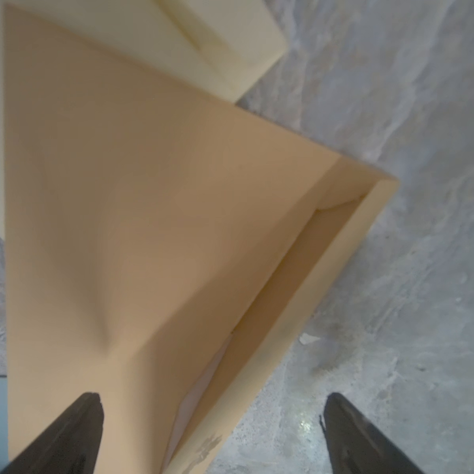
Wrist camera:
Scanning this image left to right, as in English, would you reach the tan envelope near (129,213) before or after the centre?
Answer: before
Once the photo is flipped left to right, which side of the frame holds the tan envelope near (129,213), right or left?
Answer: right
